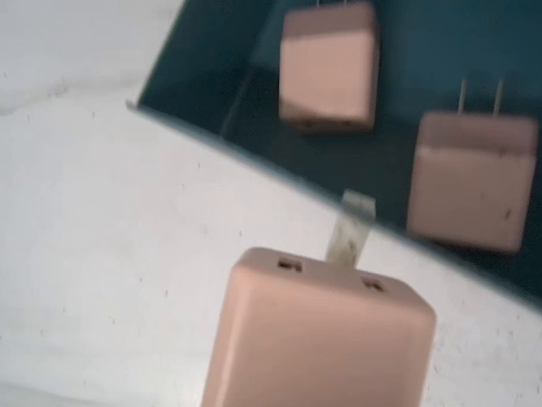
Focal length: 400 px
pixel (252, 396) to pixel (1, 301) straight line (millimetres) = 346
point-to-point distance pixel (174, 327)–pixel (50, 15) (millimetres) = 294
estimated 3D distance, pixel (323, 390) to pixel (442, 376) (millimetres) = 176
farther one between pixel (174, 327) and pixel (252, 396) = pixel (174, 327)
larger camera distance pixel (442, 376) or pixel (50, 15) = pixel (50, 15)
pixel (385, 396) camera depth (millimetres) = 75
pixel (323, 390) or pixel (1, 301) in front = pixel (323, 390)
